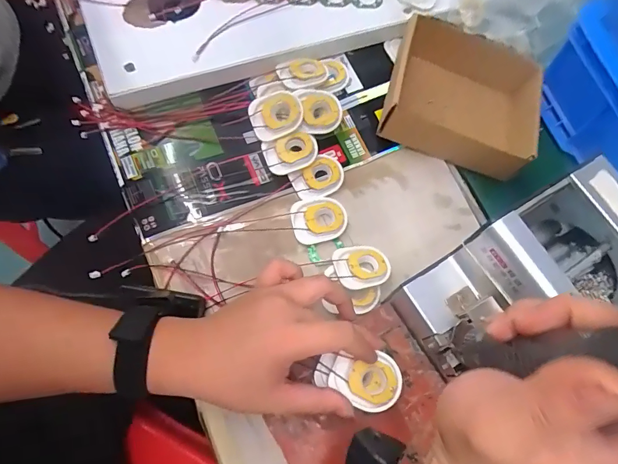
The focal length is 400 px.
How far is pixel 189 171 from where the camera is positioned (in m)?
0.441

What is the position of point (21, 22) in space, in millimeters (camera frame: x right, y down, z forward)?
(-383, -279, 581)

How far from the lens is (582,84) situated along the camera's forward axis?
0.430 meters

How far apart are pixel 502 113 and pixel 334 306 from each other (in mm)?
354

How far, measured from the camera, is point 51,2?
0.490 meters

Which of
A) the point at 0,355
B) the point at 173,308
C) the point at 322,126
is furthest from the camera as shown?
the point at 322,126

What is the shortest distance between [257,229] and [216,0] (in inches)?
10.80

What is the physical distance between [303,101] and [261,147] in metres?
0.068

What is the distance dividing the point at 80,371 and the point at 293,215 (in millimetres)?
230

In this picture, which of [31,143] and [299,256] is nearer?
[299,256]

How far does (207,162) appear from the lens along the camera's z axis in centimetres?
44.4

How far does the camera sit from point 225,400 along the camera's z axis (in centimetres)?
29.7

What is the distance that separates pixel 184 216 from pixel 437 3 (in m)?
0.401

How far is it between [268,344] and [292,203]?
7.36 inches

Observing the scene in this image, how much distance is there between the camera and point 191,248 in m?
0.414

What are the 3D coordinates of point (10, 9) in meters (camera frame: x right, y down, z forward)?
(-0.389, -0.289, 0.569)

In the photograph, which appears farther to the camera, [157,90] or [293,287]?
[157,90]

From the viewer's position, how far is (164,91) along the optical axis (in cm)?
46.2

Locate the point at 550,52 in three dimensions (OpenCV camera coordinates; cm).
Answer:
(29.3, -21.6, 48.1)

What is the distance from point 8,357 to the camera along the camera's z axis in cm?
27.7

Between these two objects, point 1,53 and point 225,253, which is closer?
point 225,253

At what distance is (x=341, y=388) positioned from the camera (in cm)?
32.1

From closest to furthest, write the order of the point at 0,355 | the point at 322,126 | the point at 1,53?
the point at 0,355 < the point at 322,126 < the point at 1,53
